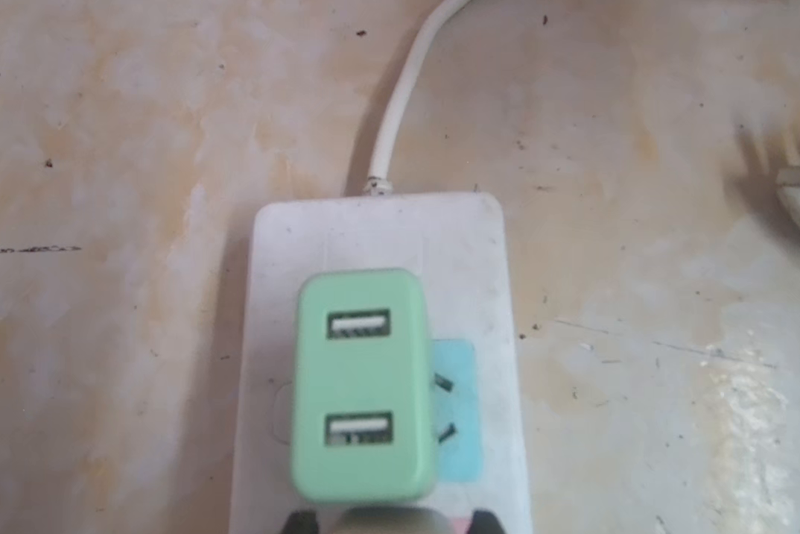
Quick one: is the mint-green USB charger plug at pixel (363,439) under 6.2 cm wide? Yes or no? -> yes
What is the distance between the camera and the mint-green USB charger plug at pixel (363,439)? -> roughly 3.5 in
